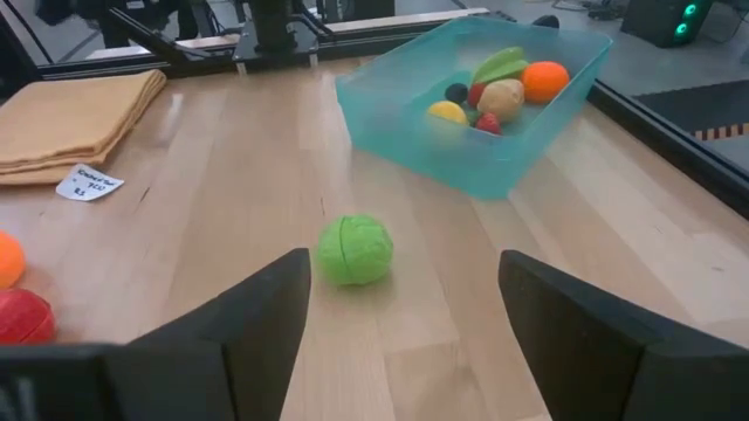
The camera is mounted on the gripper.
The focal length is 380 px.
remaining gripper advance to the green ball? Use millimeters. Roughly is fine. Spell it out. one hundred twenty-five millimetres
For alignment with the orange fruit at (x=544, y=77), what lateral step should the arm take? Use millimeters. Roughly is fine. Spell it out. one hundred seventy-eight millimetres to the right
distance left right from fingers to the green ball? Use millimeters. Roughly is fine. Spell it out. twenty-three millimetres to the left
